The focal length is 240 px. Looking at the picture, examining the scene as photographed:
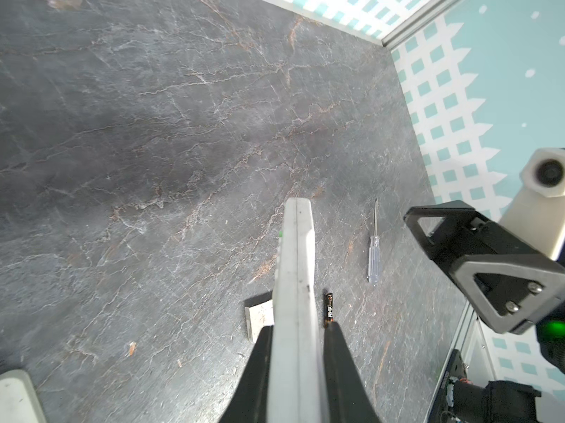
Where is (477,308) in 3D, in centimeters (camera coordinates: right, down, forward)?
(16.2, 7.5, 18.8)

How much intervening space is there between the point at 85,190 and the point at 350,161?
35.8 centimetres

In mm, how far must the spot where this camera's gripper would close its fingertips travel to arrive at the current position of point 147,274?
160

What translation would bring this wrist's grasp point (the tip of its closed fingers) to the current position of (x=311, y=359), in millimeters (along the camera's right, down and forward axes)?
(3, -9, -28)

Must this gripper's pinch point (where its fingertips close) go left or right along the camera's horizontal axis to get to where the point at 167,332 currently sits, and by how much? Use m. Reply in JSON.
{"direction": "left", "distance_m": 0.101}

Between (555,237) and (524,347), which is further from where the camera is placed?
(524,347)

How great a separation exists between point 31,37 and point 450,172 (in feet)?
2.623

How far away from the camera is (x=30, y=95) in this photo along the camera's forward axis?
0.592 ft

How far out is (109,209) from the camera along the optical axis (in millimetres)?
197

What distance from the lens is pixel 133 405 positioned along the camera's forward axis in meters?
0.188

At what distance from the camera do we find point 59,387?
16.7 centimetres

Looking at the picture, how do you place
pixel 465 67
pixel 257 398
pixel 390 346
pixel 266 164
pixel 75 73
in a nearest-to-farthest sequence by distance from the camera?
pixel 257 398, pixel 75 73, pixel 266 164, pixel 390 346, pixel 465 67

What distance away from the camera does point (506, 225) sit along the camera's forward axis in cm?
22.0

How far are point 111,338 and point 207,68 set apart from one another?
25.7 cm

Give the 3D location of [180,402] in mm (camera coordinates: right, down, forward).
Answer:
(-83, 147, 205)

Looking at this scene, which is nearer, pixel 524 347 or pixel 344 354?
pixel 344 354

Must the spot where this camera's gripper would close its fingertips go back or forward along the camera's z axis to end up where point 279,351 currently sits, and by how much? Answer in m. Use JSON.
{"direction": "back", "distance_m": 0.026}

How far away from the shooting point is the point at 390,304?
415mm

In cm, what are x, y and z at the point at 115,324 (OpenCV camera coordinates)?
(-12.4, 7.9, 18.9)

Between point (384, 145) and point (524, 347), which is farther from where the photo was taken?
point (524, 347)

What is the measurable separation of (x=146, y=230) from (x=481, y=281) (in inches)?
11.59

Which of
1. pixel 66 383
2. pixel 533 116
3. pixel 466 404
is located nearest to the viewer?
pixel 66 383

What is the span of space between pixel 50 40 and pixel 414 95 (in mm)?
748

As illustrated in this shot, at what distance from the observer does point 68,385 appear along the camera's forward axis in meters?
0.170

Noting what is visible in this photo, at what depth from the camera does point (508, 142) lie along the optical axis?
20.80 inches

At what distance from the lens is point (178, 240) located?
0.734 feet

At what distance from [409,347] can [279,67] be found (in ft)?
1.644
